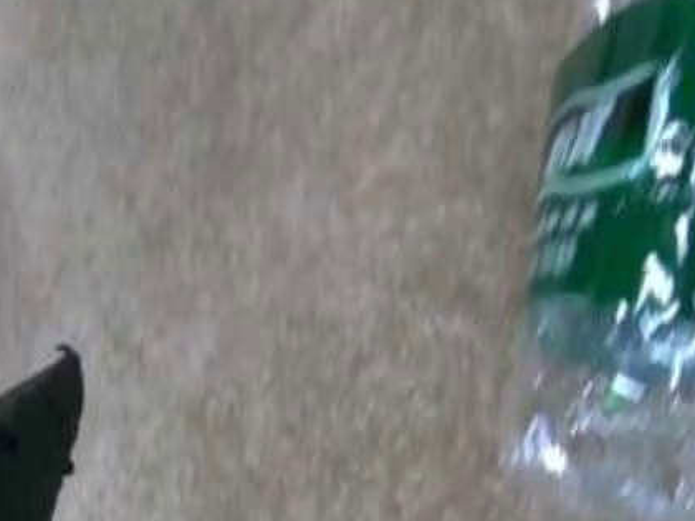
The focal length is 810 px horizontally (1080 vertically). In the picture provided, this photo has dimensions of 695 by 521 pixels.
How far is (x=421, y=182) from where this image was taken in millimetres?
275

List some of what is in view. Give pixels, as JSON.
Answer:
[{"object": "clear bottle", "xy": [689, 242]}]

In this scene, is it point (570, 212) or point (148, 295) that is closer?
point (570, 212)

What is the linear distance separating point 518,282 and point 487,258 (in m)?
0.013

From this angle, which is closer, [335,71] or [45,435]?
[45,435]

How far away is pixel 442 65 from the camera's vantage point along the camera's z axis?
282mm

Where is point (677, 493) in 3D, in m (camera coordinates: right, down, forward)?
(0.083, 0.044, 0.199)

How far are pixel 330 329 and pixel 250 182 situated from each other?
0.066 m

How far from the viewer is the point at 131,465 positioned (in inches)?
12.64

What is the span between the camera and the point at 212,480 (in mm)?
294

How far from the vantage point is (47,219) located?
0.394m

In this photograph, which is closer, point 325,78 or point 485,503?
point 485,503

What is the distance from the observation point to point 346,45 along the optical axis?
0.309 m

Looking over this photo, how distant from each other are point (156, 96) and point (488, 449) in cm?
20.8

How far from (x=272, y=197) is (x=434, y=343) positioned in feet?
0.288

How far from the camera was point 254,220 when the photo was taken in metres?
0.315

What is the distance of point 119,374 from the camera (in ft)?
1.110

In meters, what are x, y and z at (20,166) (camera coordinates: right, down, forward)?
(-0.169, -0.036, 0.420)
